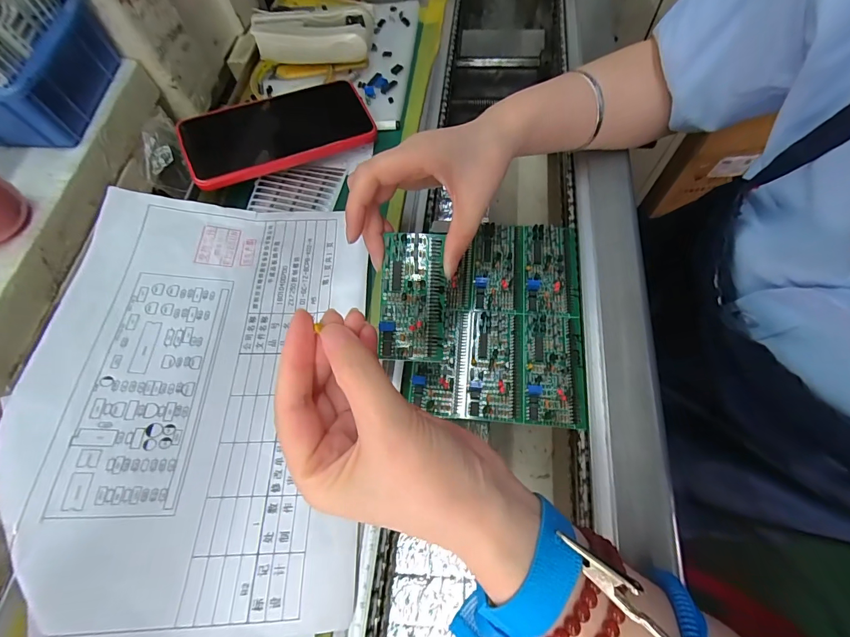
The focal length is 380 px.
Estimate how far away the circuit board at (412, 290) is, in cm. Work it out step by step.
Opposite edges: (417, 233), (410, 360)
Actual span ≈ 8.3 cm
Span in pixels = √((417 - 410)² + (360 - 233)²) = 127 px
Distance = focal length × actual span / span in pixels = 380 × 8.3 / 127 = 24.8 cm
